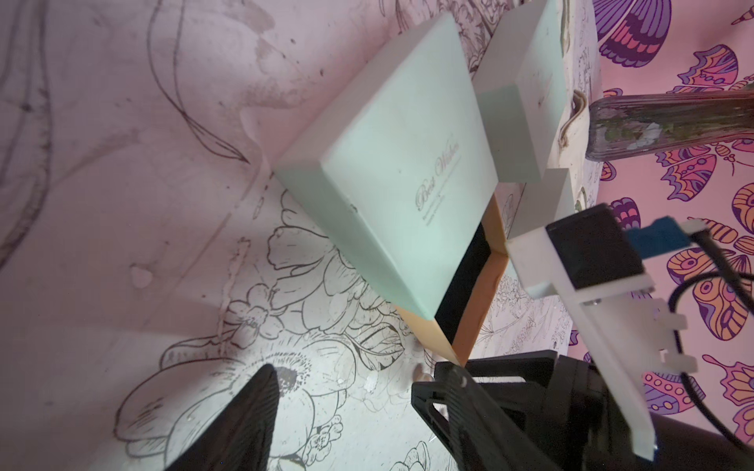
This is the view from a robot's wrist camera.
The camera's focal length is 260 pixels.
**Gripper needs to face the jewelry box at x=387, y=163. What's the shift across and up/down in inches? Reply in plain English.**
Needs 0.3 inches right and 2.6 inches up to point at the jewelry box at x=387, y=163.

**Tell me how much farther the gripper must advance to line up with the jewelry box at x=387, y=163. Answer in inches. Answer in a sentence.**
The jewelry box at x=387, y=163 is 1.3 inches ahead.

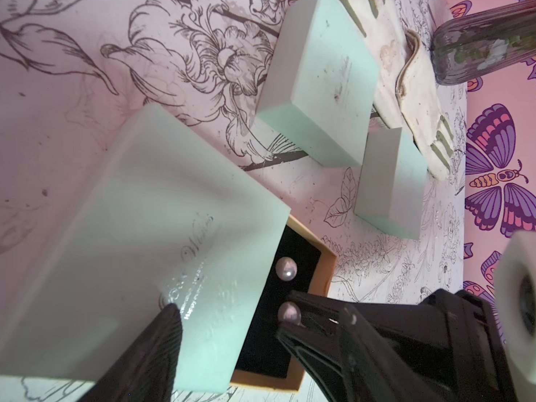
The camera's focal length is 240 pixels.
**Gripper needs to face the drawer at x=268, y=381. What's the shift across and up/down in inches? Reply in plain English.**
Needs 0.2 inches right and 3.1 inches down to point at the drawer at x=268, y=381.

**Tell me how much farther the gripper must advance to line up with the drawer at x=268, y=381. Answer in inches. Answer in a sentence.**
The drawer at x=268, y=381 is 0.7 inches ahead.

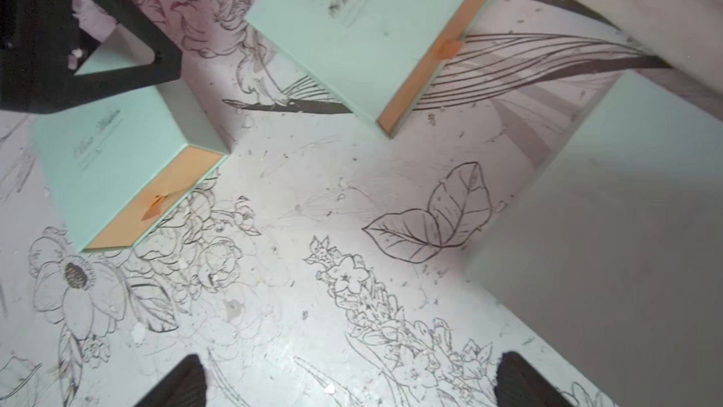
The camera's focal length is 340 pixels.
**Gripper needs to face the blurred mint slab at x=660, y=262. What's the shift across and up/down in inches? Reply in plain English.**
Needs 4.1 inches right and 0.5 inches up to point at the blurred mint slab at x=660, y=262.

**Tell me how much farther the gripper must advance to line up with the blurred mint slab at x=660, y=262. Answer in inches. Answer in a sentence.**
The blurred mint slab at x=660, y=262 is 1.1 inches ahead.

